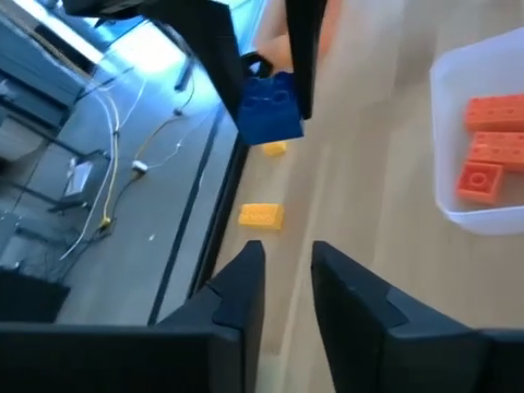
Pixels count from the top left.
Q: Sweeping a ruler's edge top-to-bottom across the picture, which object does it meet first, the blue block at 269,119 or the small yellow block at 262,214?
A: the blue block
Q: To make the blue block at 269,119 as far from the camera as the small yellow block at 262,214, which way would the blue block at 269,119 need to move, away from the camera or toward the camera?
A: away from the camera
